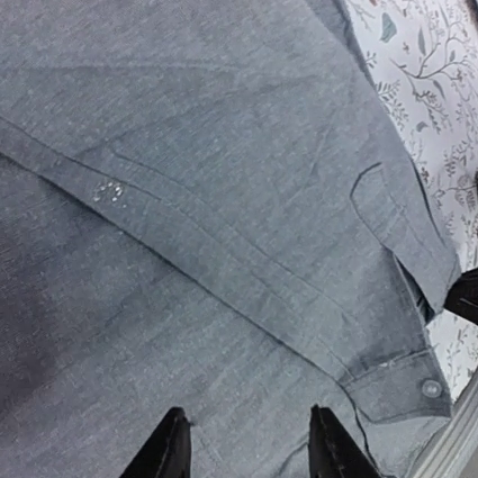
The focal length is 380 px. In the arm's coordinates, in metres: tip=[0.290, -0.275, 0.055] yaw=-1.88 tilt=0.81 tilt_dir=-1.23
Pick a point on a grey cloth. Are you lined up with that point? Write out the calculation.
Grey cloth: at (250, 251)
Where the gripper would land, going straight down: (168, 374)
Gap right in the picture: about 0.034 m
Gap up in the picture: about 0.044 m
Picture right, in the arm's axes = (cos(yaw), sin(yaw)) = (cos(-1.88), sin(-1.88)) = (-0.304, -0.953)
Picture up, in the arm's axes = (-sin(yaw), cos(yaw)) = (0.953, -0.304)
Move = gap right * picture right + gap up * picture up = 0.034 * (-0.304, -0.953) + 0.044 * (0.953, -0.304) = (0.032, -0.046) m
Target = tip + move = (0.290, -0.275) + (0.032, -0.046) = (0.322, -0.321) m
Length of the move = sqrt(0.032^2 + (-0.046)^2) = 0.056 m
Lined up (within 0.02 m)? 0.056 >= 0.02, so no
